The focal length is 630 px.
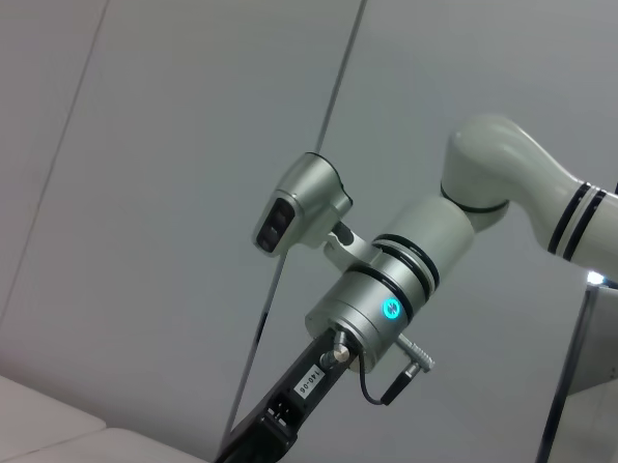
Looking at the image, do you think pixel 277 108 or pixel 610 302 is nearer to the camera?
pixel 277 108

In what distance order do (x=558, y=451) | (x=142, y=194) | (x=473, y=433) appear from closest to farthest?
(x=473, y=433) < (x=142, y=194) < (x=558, y=451)

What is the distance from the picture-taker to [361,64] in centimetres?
87.4

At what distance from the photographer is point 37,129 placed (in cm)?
96.8

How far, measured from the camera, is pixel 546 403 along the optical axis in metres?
0.788

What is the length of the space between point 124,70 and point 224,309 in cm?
39.0

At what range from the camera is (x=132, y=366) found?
2.930ft

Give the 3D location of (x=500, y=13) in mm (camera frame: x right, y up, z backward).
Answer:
(251, 287, -845)

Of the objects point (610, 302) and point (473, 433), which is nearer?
point (473, 433)

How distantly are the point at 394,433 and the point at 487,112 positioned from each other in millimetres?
434

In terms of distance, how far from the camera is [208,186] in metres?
0.900

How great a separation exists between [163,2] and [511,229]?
1.967 ft

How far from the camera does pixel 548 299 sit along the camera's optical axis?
0.799m

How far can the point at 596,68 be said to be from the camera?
0.814 metres

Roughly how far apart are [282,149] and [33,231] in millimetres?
400

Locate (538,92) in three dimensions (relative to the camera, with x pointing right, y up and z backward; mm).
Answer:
(294, 178, -824)

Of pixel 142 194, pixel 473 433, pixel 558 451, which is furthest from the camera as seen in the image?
pixel 558 451

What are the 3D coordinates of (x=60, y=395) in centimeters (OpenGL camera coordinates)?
(-35.8, -23.7, -91.0)

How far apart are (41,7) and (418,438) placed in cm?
84.9

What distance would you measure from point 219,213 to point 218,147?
96mm

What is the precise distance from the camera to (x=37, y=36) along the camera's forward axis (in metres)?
0.987

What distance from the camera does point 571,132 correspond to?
2.659 feet
